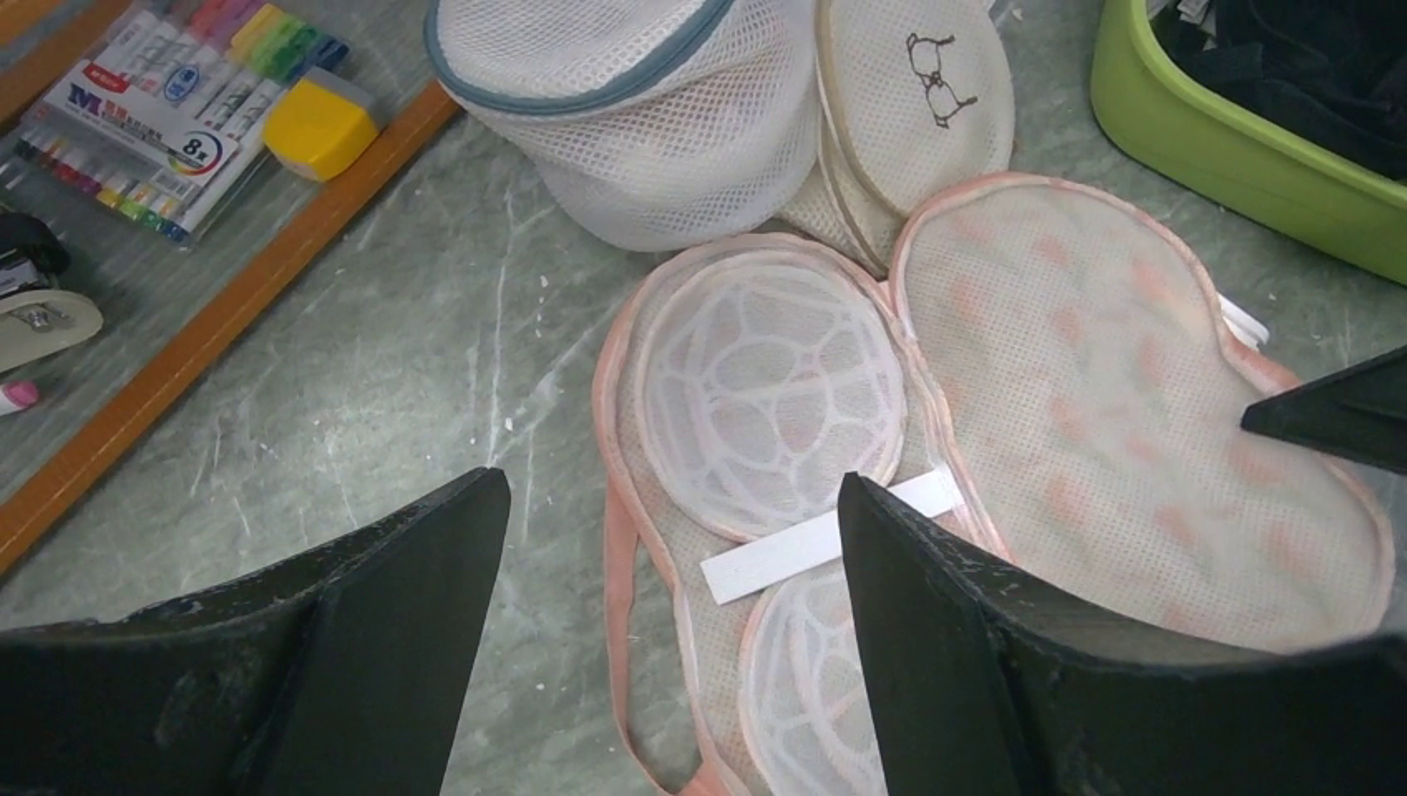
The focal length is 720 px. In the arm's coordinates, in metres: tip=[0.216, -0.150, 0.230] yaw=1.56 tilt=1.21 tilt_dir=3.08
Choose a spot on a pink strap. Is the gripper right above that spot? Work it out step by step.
Pink strap: pixel (623, 539)
Where the gripper would land: (634, 574)
Gap right in the image ≈ -0.006 m
Gap up in the image ≈ 0.017 m
Image right, in the arm's axes = (cos(yaw), sin(yaw)) = (cos(1.56), sin(1.56)) = (0.011, 1.000)
Image up, in the arm's axes = (-sin(yaw), cos(yaw)) = (-1.000, 0.011)
Move = gap right * image right + gap up * image up = -0.006 * (0.011, 1.000) + 0.017 * (-1.000, 0.011) = (-0.017, -0.006) m
Target = tip + move = (0.216, -0.150) + (-0.017, -0.006) = (0.199, -0.156) m
Length of the move = sqrt((-0.017)^2 + (-0.006)^2) = 0.018 m
Lined up (within 0.02 m)? 0.018 < 0.02, so yes
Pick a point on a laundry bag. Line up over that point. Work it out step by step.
Laundry bag: pixel (652, 95)
Where the gripper would land: (634, 574)
Gap right in the image ≈ -0.004 m
Gap up in the image ≈ 0.184 m
Image right, in the arm's axes = (cos(yaw), sin(yaw)) = (cos(1.56), sin(1.56)) = (0.011, 1.000)
Image up, in the arm's axes = (-sin(yaw), cos(yaw)) = (-1.000, 0.011)
Move = gap right * image right + gap up * image up = -0.004 * (0.011, 1.000) + 0.184 * (-1.000, 0.011) = (-0.184, -0.002) m
Target = tip + move = (0.216, -0.150) + (-0.184, -0.002) = (0.032, -0.152) m
Length of the move = sqrt((-0.184)^2 + (-0.002)^2) = 0.184 m
Lined up before the move (within 0.02 m)? 0.184 >= 0.02, so no
